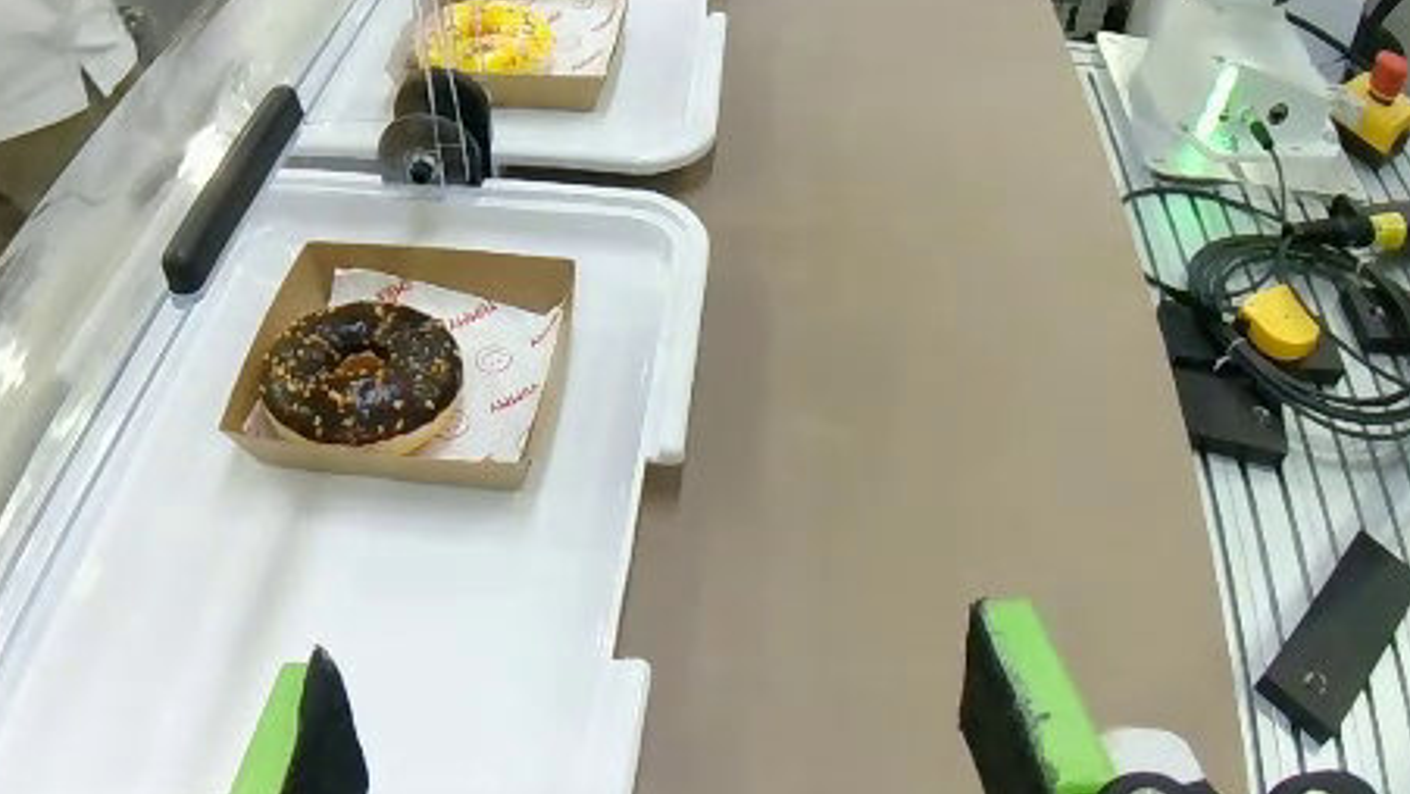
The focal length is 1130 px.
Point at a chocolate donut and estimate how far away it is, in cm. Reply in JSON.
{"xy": [357, 376], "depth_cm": 51.1}
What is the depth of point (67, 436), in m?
0.288
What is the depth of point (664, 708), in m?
0.419
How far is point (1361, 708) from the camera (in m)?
0.518
